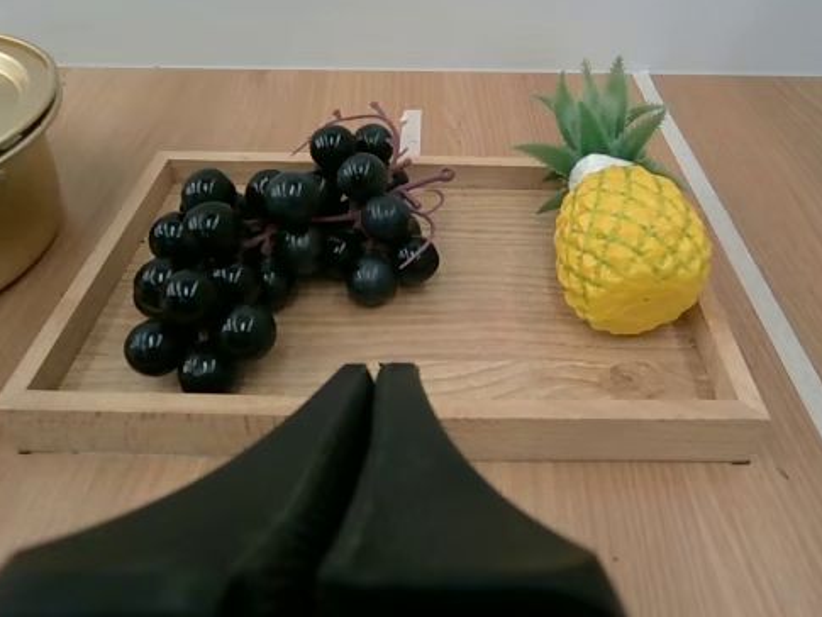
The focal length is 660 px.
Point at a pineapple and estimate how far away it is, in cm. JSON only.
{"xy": [634, 248], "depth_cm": 23.3}
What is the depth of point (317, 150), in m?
0.286
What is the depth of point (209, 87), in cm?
44.8
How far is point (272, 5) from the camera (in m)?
0.445
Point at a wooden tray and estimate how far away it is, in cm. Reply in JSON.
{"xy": [524, 383], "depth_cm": 24.8}
